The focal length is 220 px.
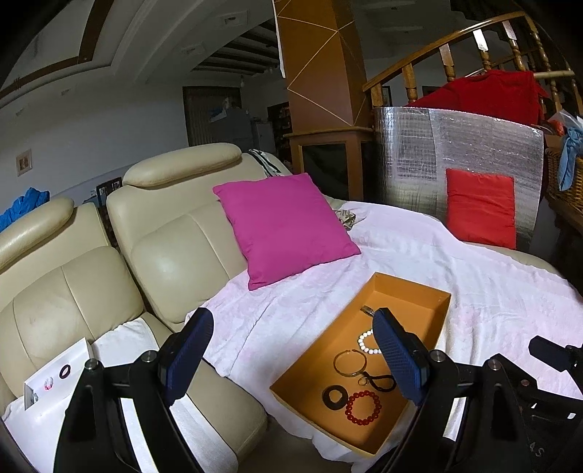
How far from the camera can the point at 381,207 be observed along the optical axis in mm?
907

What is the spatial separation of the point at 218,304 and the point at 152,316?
282 millimetres

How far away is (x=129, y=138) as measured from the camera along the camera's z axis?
9.189 ft

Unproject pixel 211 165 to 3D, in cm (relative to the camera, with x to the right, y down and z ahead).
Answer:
(-31.8, -33.7, 80.8)

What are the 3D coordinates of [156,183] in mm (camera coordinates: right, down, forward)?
(-469, -229, 655)

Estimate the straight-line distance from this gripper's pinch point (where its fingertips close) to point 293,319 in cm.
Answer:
40.0

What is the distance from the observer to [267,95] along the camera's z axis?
168.40 inches

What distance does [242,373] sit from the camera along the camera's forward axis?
1.387 ft

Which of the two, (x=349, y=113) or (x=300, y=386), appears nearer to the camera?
(x=300, y=386)

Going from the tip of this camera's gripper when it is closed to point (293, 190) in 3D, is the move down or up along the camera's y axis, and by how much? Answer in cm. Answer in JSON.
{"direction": "up", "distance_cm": 24.0}

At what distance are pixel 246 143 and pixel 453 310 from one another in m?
4.733

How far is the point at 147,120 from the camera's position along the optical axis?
2954mm

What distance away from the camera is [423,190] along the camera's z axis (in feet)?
3.481

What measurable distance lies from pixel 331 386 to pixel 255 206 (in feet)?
1.792

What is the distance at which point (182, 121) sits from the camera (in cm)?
351.0

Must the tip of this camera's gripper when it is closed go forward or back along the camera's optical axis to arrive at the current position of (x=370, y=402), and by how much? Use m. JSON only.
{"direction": "forward", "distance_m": 0.160}

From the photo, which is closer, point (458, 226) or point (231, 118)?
point (458, 226)

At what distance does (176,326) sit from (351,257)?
0.610 metres

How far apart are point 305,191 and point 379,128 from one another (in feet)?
2.274

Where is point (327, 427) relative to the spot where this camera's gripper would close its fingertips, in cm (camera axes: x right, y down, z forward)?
(5.8, 24.6, 13.7)

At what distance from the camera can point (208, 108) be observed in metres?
3.832

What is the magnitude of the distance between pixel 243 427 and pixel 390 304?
1.377 feet

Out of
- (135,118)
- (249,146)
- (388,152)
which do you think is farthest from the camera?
(249,146)

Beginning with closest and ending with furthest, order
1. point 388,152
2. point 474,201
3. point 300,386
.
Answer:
point 300,386, point 474,201, point 388,152

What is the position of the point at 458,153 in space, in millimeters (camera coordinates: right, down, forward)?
(868, -497, 835)

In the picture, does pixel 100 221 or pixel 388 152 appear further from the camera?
pixel 388 152

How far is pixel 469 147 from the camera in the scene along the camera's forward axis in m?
0.778
